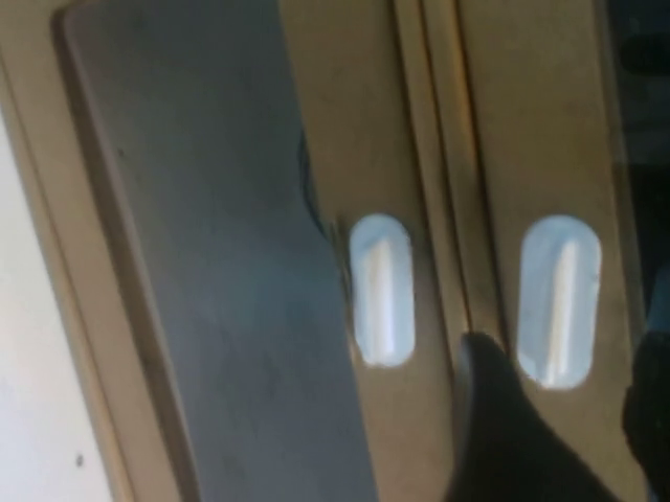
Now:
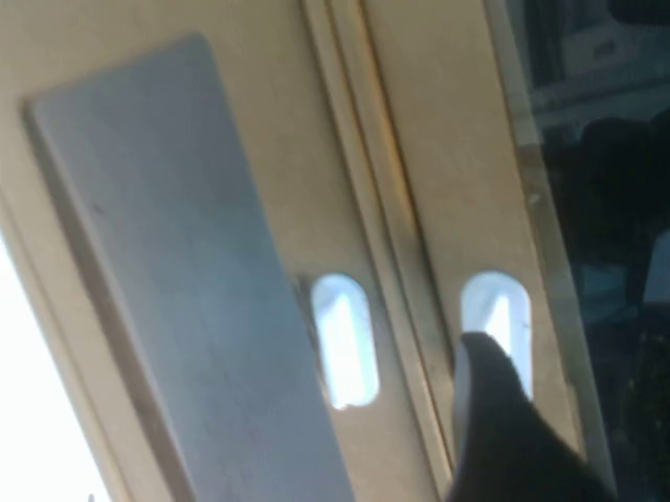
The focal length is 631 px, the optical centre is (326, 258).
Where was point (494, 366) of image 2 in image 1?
on the gripper
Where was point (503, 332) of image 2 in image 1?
[567, 283]
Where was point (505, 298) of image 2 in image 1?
[573, 246]
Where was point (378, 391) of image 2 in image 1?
[413, 351]
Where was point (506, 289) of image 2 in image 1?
[576, 236]
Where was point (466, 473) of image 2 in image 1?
on the gripper
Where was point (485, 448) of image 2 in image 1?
on the gripper
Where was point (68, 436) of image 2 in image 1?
[63, 394]
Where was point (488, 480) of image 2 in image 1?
on the gripper
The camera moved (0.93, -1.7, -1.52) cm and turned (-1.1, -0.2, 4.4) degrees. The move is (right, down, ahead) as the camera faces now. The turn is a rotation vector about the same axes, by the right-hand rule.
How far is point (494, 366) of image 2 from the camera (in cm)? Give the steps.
Match in image 1: it moves with the camera, so can't triangulate
Depth by eye ~ 9.7 cm
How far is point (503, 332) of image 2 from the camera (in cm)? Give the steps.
Match in image 1: (567, 283)
Lens distortion: small
Corrected for the turn = (567, 283) rotated by (1.1, 0.2, -4.4) degrees = (570, 252)
Parallax in y = 252 - 332 = -80 px
Pixels from centre = 252 - 258 = -6 px
Depth = (focal length * move down - pixels from centre * move ahead) / parallax = (631 * (-1.7) - (-6) * (-1.52)) / (-80) = (-1072.7 - 9.12) / (-80) = -1081.82 / (-80) = 13.5 cm
